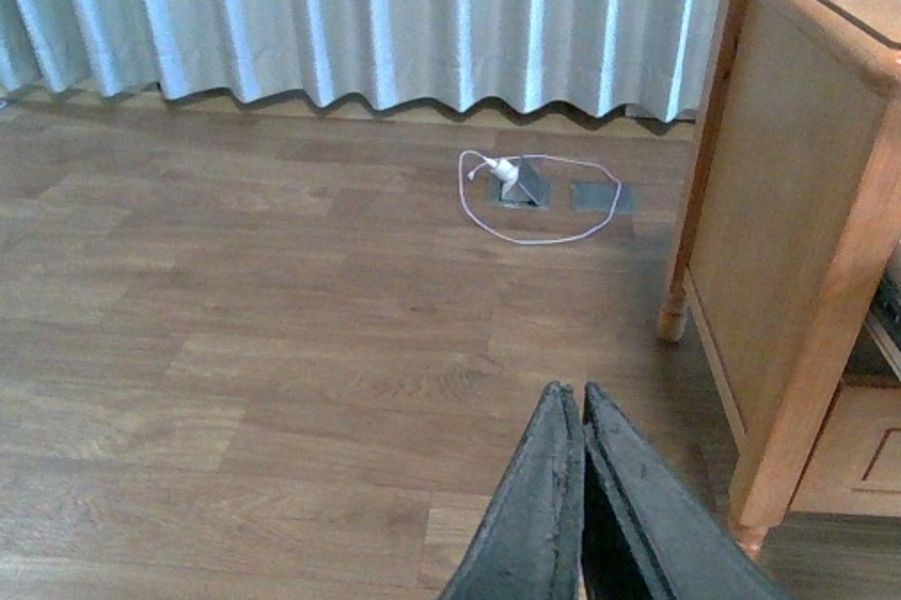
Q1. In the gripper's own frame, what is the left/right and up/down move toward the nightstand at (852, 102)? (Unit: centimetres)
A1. right 21.1 cm / down 6.0 cm

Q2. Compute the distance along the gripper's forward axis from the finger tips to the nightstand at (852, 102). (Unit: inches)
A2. 13.8 in

